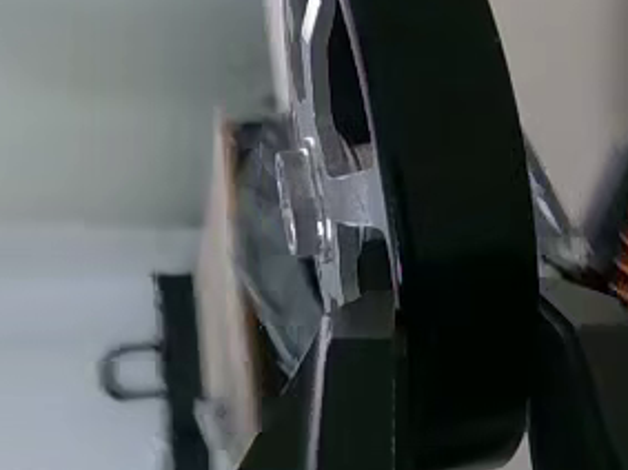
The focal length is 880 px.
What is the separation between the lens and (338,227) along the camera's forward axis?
0.142m

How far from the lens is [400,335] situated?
8.4 centimetres

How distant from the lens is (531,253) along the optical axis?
0.086 m

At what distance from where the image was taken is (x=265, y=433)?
2.93 inches

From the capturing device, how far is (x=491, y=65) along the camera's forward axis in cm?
9.0

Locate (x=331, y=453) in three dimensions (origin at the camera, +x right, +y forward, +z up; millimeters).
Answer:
(1, 68, -17)

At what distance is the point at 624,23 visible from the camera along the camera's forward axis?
23.3 cm

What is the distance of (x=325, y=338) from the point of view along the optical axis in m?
0.082

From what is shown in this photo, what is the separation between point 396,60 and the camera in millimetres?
90

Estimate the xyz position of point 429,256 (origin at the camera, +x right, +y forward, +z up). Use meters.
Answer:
(0.011, 0.084, -0.002)

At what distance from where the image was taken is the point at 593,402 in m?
0.072

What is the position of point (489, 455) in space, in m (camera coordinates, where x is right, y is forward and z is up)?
(0.019, 0.096, -0.024)
